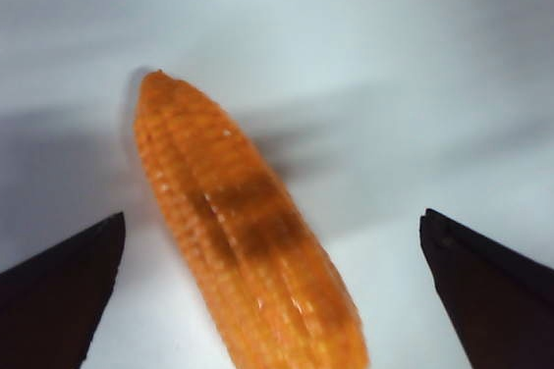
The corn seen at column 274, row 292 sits 26 millimetres from the gripper's fingertips.
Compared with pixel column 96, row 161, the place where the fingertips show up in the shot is lower.
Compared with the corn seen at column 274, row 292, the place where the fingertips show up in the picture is higher.
